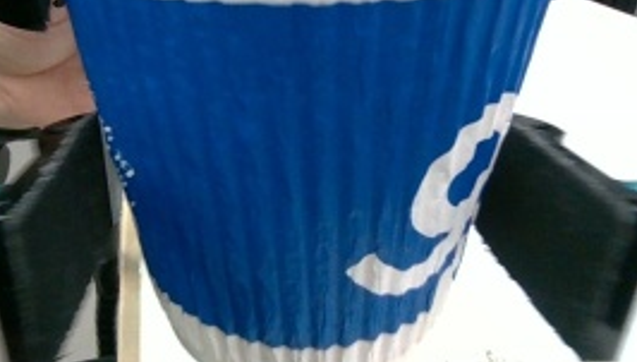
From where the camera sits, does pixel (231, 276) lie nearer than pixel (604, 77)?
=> Yes.
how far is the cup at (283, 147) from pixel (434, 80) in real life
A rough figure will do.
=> ~2 cm.
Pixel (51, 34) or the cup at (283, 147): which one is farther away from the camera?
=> Pixel (51, 34).
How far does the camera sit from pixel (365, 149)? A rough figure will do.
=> ~7 cm.
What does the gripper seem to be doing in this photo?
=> It seems to be grasping or holding a ridged paper cup between its fingers.
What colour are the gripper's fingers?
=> The gripper's fingers are black.
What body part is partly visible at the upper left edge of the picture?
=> A person's hand
